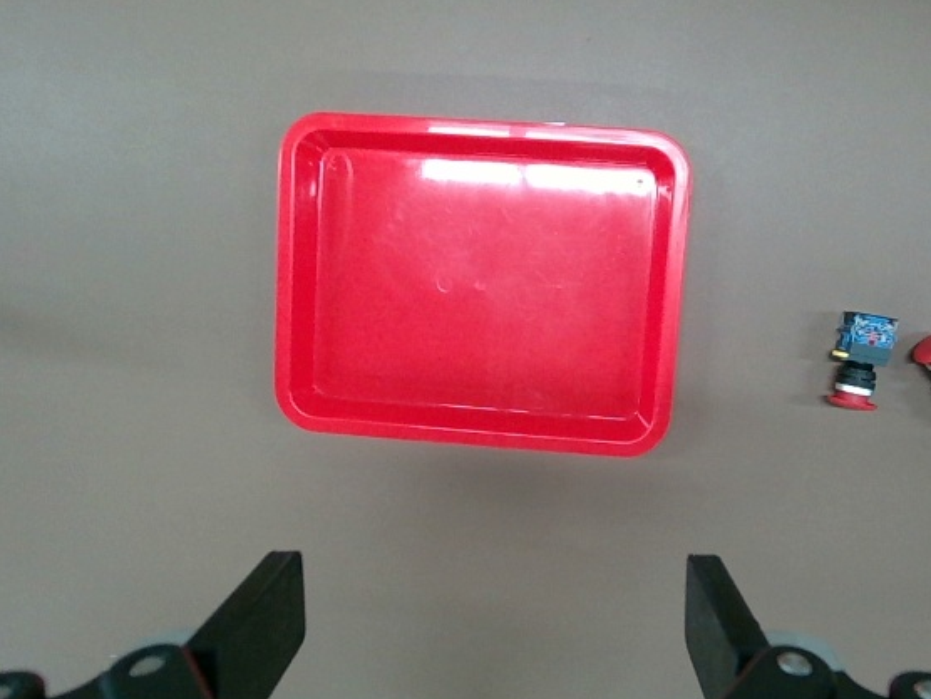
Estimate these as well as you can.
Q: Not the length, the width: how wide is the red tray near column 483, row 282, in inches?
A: 13.0 inches
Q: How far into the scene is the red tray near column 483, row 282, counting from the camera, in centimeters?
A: 55.5 centimeters
